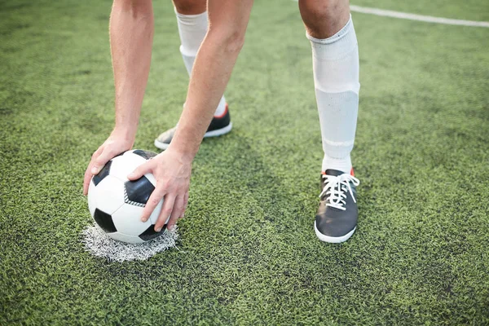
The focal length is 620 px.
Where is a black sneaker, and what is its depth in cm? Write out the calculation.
Position in the image: (212, 130)
Endpoints: (155, 143), (230, 121)
Span in pixels = √((230 − 155)² + (143 − 121)²) = 78 px
True span ≈ 25.1 cm
Depth = focal length × true span / span in pixels = 620 × 25.1 / 78 = 199.5 cm
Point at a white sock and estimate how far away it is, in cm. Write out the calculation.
Position in the image: (337, 94)
Endpoints: (340, 169), (350, 18)
Span in pixels = √((350 − 340)² + (169 − 18)²) = 151 px
True span ≈ 38.3 cm
Depth = focal length × true span / span in pixels = 620 × 38.3 / 151 = 157.3 cm
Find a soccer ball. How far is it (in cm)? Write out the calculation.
Position in the image: (124, 199)
Endpoints: (120, 154), (129, 242)
Span in pixels = √((129 − 120)² + (242 − 154)²) = 88 px
True span ≈ 20.2 cm
Depth = focal length × true span / span in pixels = 620 × 20.2 / 88 = 142.3 cm
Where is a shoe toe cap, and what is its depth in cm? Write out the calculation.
Position in the image: (336, 222)
Endpoints: (315, 222), (356, 222)
Span in pixels = 356 − 315 = 41 px
True span ≈ 10.3 cm
Depth = focal length × true span / span in pixels = 620 × 10.3 / 41 = 155.8 cm
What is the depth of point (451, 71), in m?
2.577
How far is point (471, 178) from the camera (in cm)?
178.2
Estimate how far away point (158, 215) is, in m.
1.417
